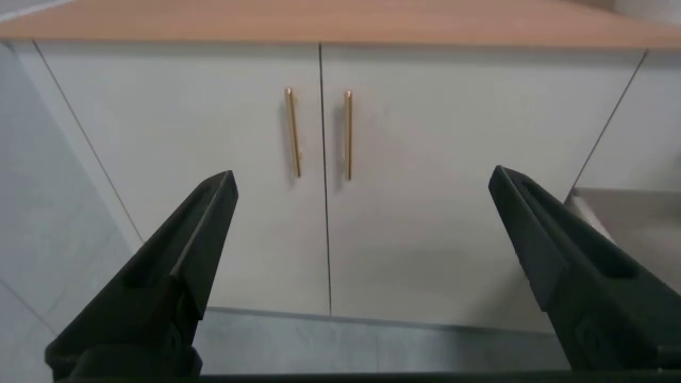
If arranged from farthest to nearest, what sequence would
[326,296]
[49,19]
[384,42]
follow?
[326,296]
[49,19]
[384,42]

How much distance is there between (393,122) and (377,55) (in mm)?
98

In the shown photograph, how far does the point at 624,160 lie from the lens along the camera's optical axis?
499 millimetres

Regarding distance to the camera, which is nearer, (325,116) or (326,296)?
(325,116)

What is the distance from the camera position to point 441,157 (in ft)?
1.708

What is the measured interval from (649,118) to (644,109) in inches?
0.79

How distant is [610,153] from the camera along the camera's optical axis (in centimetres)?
49.4

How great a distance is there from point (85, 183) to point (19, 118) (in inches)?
5.91

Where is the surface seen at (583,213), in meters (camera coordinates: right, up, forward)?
(0.401, -0.027, 0.549)

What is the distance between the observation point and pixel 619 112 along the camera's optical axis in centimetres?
45.3

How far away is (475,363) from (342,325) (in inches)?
13.79

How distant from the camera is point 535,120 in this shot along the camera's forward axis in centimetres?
46.8

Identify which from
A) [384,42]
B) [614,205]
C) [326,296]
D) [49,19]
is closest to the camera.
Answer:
[384,42]

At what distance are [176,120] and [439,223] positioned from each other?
470 mm

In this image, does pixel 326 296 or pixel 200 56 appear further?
pixel 326 296

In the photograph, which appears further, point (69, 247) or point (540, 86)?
point (69, 247)

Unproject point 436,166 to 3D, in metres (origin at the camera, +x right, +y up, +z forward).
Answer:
(0.153, 0.047, 0.531)

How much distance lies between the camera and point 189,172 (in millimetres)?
585

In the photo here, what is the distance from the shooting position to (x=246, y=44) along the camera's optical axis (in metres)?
0.435

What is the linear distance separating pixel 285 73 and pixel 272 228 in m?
0.304

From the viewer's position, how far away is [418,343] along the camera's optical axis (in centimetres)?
88.8

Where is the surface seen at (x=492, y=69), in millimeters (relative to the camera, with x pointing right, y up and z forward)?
(196, 162, 429)

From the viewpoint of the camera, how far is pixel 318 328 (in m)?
0.917
